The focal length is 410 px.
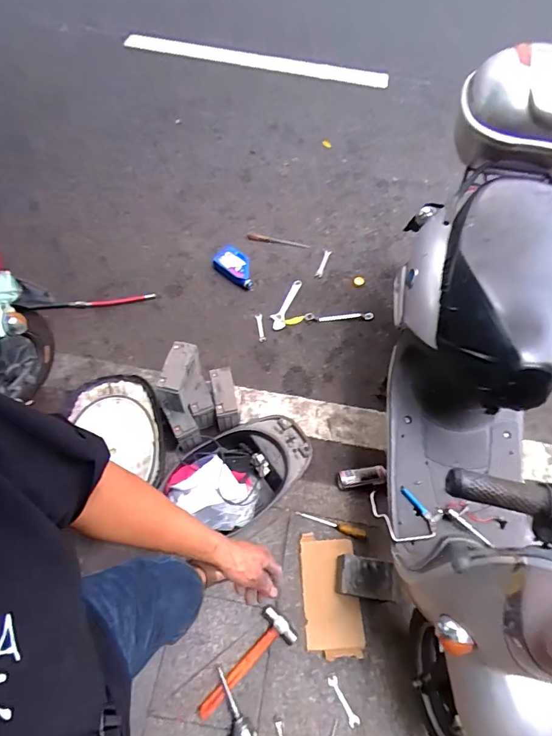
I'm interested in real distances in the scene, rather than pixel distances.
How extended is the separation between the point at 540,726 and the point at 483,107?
4.695 ft

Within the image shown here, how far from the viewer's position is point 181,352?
1.309m

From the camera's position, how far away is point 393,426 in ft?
4.065

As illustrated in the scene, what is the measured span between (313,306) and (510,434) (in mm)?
952

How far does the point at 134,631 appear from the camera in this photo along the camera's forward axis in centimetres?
58.9

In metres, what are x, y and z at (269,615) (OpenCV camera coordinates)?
(-0.018, 0.750, 1.240)

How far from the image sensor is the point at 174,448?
1400 millimetres

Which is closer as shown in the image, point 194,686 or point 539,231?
point 539,231

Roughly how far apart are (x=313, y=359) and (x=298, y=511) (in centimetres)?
61.4

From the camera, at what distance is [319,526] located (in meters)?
1.377

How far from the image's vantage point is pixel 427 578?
0.842 meters

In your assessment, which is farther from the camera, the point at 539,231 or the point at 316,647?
the point at 316,647

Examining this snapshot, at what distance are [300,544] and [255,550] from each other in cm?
80.0

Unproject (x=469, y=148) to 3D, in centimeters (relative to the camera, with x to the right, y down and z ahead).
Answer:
(52.7, -59.7, 111.0)

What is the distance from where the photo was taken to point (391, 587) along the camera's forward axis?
1222 mm

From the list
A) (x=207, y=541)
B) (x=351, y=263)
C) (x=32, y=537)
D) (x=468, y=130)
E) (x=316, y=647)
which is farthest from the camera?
(x=351, y=263)

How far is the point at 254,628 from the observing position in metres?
1.225

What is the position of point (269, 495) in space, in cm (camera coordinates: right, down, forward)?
(-2.0, 43.0, 137.7)

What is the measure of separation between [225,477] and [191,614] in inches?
18.81

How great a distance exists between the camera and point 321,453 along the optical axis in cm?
149.5

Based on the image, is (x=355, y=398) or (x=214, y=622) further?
(x=355, y=398)

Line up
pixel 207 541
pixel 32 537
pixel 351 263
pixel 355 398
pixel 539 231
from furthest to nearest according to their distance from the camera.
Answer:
1. pixel 351 263
2. pixel 355 398
3. pixel 539 231
4. pixel 207 541
5. pixel 32 537

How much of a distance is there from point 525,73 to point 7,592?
1352 mm
